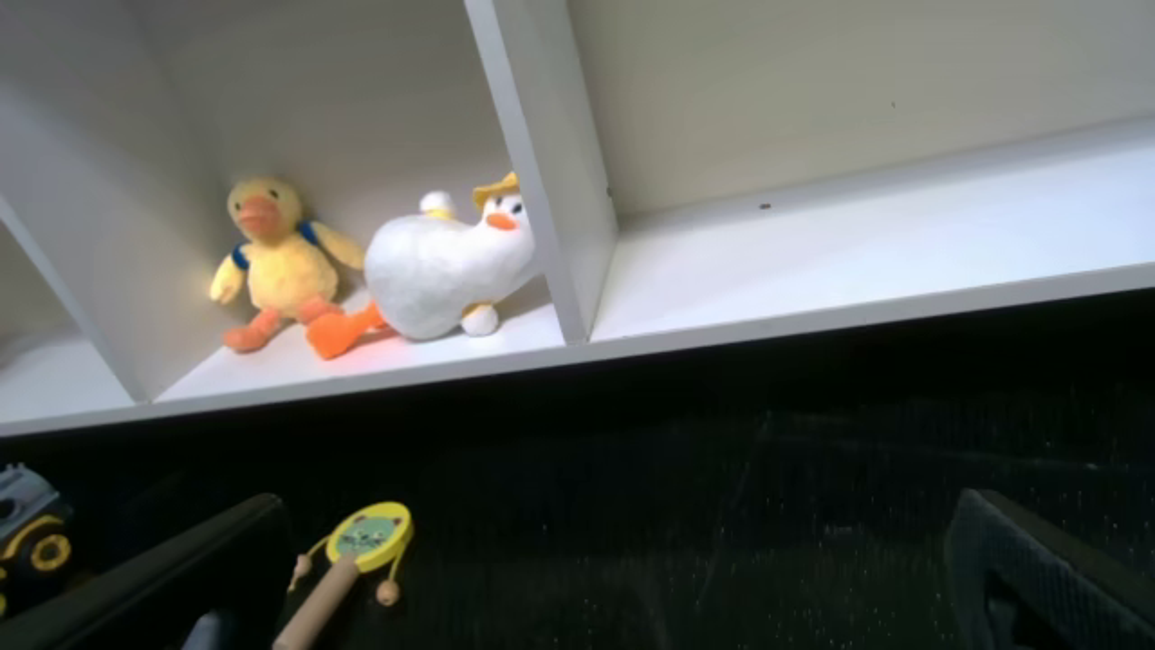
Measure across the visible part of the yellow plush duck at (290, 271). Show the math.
True size: about 8.9 cm
Edge pixels: (223, 258), (337, 280)
Size in the image = sqrt((337 - 223)^2 + (280 - 258)^2) = 116 px
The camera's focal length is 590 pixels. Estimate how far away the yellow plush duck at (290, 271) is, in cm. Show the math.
Depth = focal length * true size / size in the image = 590 * 8.9 / 116 = 45.3 cm
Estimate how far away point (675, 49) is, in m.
0.417
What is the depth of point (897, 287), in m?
0.289
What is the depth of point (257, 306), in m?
0.456
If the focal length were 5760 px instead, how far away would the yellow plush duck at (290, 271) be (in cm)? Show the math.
Depth = focal length * true size / size in the image = 5760 * 8.9 / 116 = 441.9 cm
